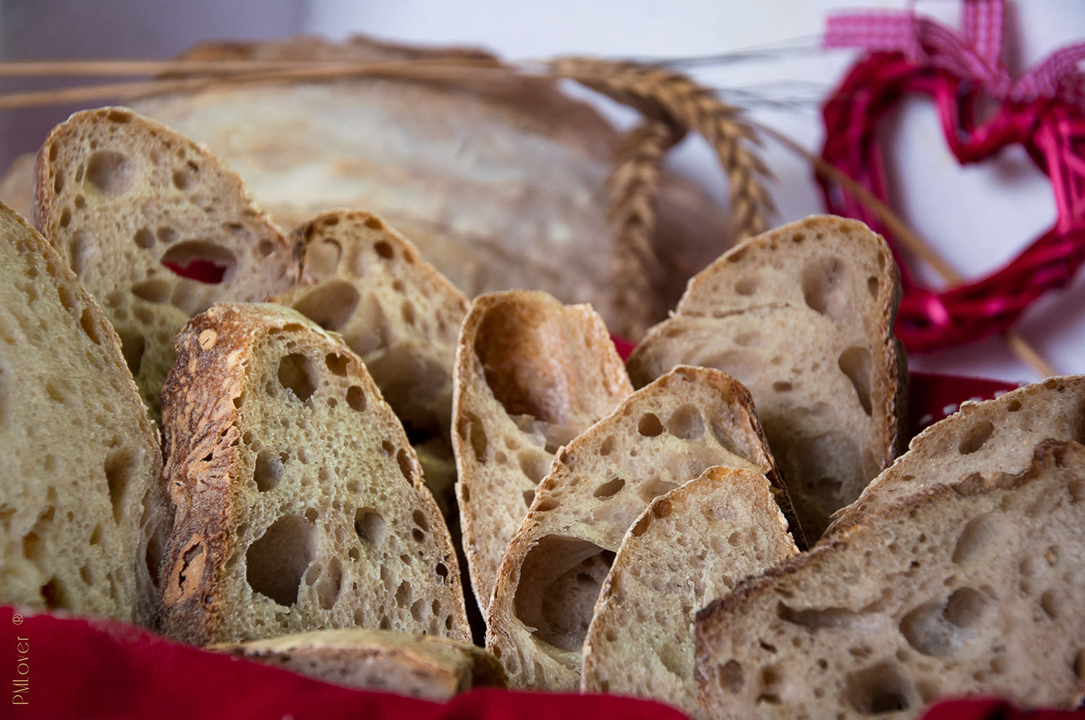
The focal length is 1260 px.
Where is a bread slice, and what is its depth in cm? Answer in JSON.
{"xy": [295, 491], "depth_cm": 26.6}
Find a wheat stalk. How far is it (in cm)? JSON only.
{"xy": [637, 220], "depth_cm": 50.8}
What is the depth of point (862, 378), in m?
0.32
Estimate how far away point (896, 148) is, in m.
0.57
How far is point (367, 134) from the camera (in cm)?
53.2
